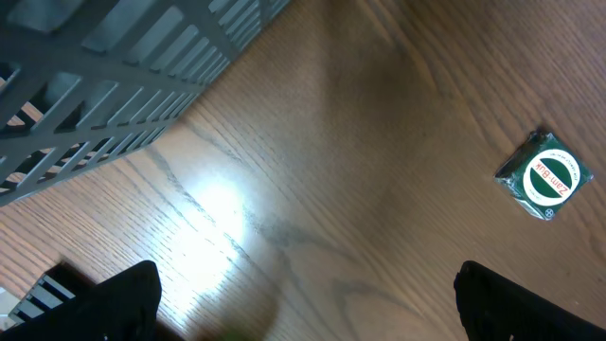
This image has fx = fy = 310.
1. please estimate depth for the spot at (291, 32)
0.294m
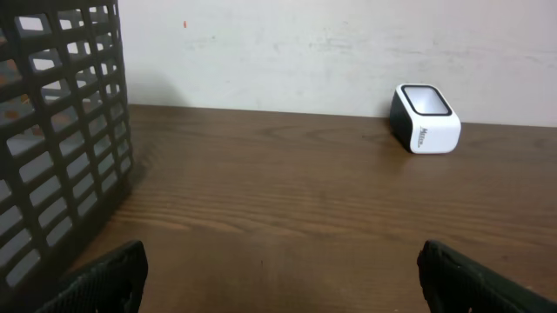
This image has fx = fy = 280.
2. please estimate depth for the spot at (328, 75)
0.570m
